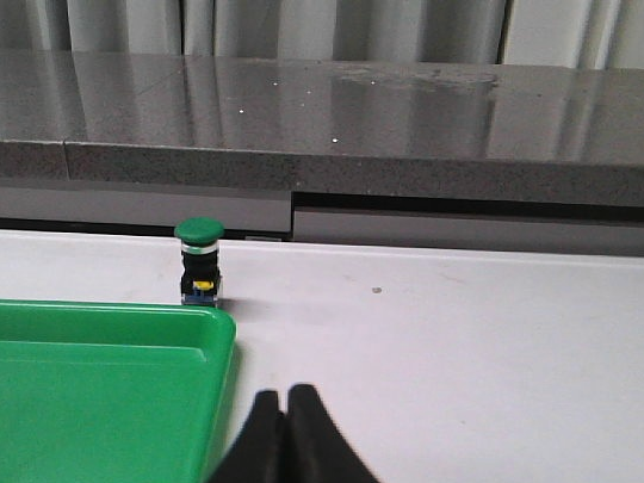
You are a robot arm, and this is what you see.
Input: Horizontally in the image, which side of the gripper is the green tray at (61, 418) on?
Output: left
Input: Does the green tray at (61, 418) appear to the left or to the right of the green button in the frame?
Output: left
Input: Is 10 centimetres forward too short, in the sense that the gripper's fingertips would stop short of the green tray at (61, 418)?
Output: yes
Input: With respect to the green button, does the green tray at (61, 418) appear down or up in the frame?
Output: down
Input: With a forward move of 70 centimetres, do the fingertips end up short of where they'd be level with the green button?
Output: no
